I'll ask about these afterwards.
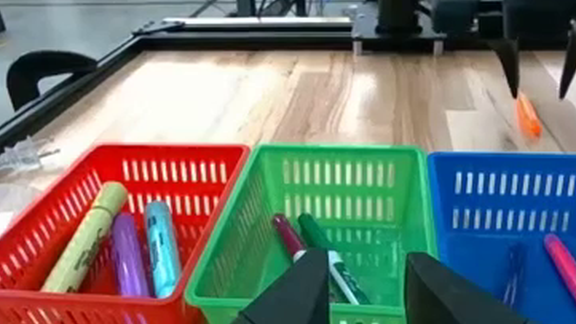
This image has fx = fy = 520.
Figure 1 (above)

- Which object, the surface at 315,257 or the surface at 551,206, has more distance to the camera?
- The surface at 551,206 is further away.
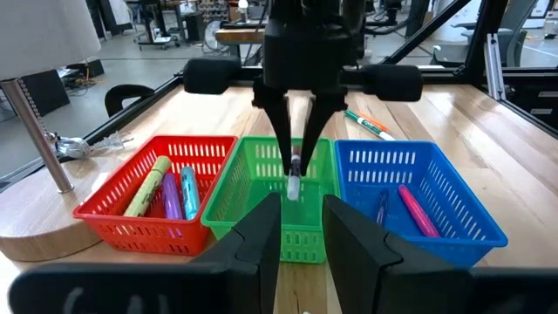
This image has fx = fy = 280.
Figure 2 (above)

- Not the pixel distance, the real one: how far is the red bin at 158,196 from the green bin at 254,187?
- roughly 0.113 m
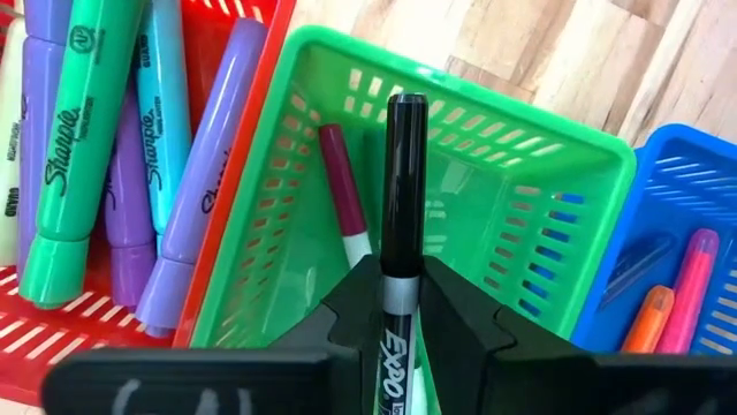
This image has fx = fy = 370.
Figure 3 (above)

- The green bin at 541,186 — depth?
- Around 0.147 m.
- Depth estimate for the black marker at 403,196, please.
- About 0.095 m from the camera.
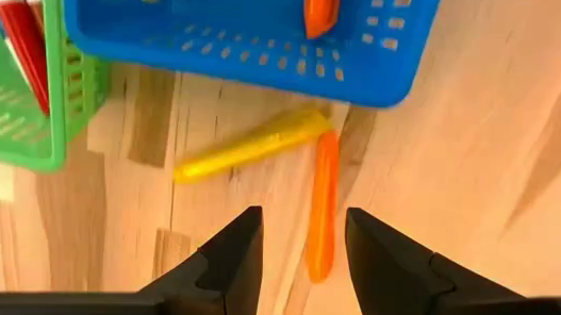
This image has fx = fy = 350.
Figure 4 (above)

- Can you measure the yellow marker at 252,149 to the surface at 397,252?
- The distance is about 0.112 m.
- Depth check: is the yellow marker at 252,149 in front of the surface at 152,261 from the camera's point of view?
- yes
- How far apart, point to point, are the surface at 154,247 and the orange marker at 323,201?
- ~0.109 m
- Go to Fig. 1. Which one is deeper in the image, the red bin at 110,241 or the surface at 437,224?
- I'd go with the red bin at 110,241.
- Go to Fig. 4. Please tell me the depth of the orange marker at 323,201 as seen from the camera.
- It's roughly 0.187 m from the lens.
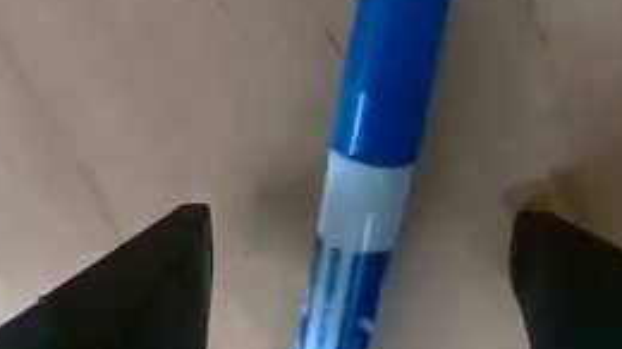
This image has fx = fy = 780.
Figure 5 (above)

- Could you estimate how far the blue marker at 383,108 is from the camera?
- The blue marker at 383,108 sits about 0.096 m away.
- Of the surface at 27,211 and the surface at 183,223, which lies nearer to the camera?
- The closer one is the surface at 183,223.
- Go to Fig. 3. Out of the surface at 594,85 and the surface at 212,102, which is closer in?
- The surface at 212,102 is closest.
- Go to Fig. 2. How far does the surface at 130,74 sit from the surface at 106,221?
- roughly 3.276 m
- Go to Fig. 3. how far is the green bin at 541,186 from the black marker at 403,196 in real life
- 0.079 m or so.
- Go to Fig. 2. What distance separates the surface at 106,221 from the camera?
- The depth is 0.244 m.
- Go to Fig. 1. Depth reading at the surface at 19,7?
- That's 3.845 m.
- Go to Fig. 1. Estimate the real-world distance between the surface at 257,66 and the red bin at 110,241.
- It comes to 0.403 m.
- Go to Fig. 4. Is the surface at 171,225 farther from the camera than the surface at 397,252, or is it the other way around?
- It's the surface at 171,225.
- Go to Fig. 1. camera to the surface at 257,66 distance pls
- Maybe 0.693 m.
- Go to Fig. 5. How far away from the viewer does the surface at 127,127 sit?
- 0.113 m or so.
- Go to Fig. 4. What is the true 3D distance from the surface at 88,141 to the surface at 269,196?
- Just about 0.104 m.
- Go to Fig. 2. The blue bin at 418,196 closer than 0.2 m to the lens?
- no
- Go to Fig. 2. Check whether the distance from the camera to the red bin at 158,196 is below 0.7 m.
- yes
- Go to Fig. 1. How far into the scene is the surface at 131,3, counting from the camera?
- Close to 3.763 m.
